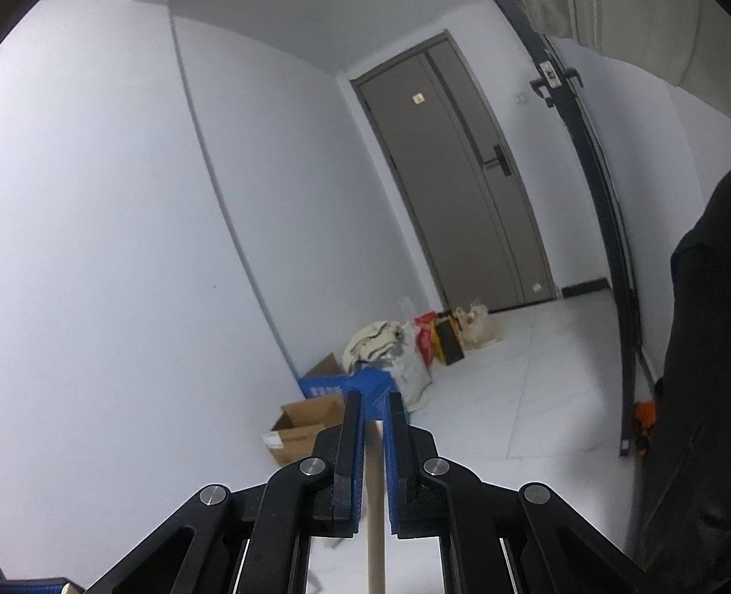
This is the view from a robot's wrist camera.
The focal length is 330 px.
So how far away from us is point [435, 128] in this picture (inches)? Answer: 78.1 in
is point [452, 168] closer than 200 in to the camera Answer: Yes
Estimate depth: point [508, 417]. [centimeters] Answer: 106.6 cm
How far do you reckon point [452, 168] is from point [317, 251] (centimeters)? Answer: 115.7 cm
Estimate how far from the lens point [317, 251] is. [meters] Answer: 1.536 m
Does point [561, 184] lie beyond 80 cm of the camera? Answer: Yes
